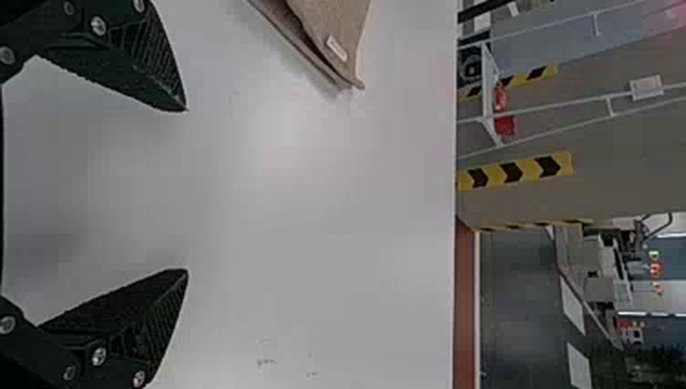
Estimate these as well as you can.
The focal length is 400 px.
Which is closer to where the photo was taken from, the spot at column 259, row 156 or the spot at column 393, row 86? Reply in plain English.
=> The spot at column 259, row 156 is closer.
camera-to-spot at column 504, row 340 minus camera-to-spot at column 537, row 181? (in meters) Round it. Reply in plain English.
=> It's 1.1 m farther away.
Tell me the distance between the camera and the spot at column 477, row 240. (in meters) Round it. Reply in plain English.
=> The camera is 3.2 m from the spot at column 477, row 240.
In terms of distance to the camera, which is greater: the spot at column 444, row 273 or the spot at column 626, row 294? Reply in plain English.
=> I'd go with the spot at column 626, row 294.
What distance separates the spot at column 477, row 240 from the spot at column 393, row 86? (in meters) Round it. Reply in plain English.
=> I get 2.9 m.
